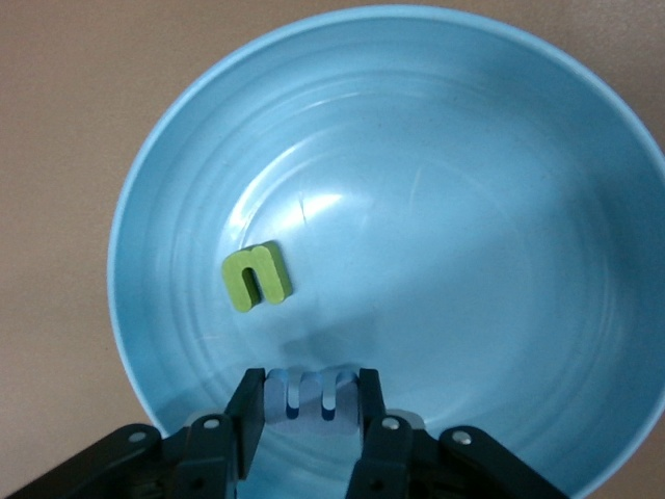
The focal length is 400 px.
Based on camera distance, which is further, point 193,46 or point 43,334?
point 43,334

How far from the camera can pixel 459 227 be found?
150mm

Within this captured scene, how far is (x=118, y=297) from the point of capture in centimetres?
15.1

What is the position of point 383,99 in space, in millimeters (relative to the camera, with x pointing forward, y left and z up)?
(139, -17, 54)

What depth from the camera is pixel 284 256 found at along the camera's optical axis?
0.161 meters

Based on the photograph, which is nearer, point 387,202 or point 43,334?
point 387,202

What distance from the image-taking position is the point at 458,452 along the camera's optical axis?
0.102 m

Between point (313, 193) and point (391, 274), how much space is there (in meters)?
0.043

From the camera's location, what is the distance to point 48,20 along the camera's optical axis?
155 millimetres

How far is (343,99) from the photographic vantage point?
0.461 feet

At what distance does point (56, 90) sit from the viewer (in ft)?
0.528

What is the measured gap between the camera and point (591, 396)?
0.147 meters

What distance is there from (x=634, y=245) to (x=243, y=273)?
137 mm

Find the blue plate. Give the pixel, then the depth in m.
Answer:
(520, 156), 0.138 m

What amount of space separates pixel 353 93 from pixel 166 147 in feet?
0.220

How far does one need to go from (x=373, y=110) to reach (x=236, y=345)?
0.360 feet

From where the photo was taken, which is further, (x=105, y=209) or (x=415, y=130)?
(x=105, y=209)

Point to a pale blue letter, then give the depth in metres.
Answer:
(309,393), 0.149 metres

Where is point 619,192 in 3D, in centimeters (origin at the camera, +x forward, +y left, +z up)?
(12.7, -9.0, 1.9)
